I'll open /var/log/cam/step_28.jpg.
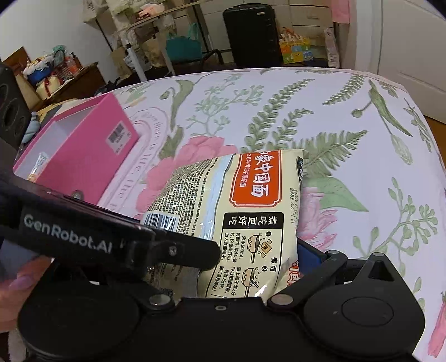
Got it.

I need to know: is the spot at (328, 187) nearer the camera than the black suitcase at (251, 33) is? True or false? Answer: true
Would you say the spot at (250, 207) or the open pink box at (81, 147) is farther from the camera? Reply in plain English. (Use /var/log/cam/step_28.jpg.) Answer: Of the spot at (250, 207) and the open pink box at (81, 147), the one sitting further away is the open pink box at (81, 147).
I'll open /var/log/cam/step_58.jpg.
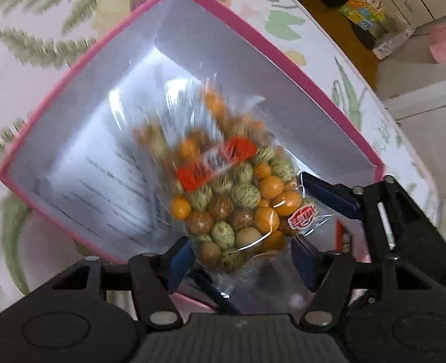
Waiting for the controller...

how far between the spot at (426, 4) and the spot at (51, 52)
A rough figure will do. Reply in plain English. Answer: Taking depth into account, the spot at (426, 4) and the spot at (51, 52) are 1883 mm apart.
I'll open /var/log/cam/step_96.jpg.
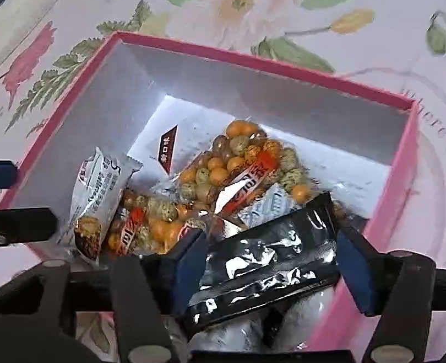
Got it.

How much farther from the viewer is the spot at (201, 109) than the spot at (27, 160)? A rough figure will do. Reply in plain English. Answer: Along the viewing axis, the spot at (201, 109) lies beyond the spot at (27, 160) by 84 mm.
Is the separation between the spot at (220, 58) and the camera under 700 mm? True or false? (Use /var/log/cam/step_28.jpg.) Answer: false
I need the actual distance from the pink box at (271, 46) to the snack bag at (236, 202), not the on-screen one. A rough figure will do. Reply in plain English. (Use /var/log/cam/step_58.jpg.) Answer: The distance of the pink box at (271, 46) from the snack bag at (236, 202) is about 141 mm.
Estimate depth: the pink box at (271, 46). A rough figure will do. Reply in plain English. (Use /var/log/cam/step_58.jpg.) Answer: Looking through the camera, the pink box at (271, 46) is about 204 mm away.
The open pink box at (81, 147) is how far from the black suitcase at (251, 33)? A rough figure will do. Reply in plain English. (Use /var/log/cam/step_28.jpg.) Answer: The black suitcase at (251, 33) and the open pink box at (81, 147) are 1475 mm apart.
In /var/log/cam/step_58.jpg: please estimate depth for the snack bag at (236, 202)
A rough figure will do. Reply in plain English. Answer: The depth of the snack bag at (236, 202) is 155 mm.
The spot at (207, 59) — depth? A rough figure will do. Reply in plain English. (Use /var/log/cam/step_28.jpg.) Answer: The depth of the spot at (207, 59) is 1453 mm.
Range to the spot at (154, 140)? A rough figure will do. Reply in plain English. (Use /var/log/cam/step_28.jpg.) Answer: Along the camera's viewing axis, the spot at (154, 140) is 343 mm out.
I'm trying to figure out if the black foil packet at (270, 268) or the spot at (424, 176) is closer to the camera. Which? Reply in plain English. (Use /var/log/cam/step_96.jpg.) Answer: Between the black foil packet at (270, 268) and the spot at (424, 176), the one more in the foreground is the black foil packet at (270, 268).
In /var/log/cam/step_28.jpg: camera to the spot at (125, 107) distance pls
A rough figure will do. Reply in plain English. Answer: The range from the camera to the spot at (125, 107) is 493 mm.
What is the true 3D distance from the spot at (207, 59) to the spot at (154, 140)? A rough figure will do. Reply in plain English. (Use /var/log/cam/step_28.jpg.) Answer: The real-world distance between the spot at (207, 59) and the spot at (154, 140) is approximately 1495 mm.
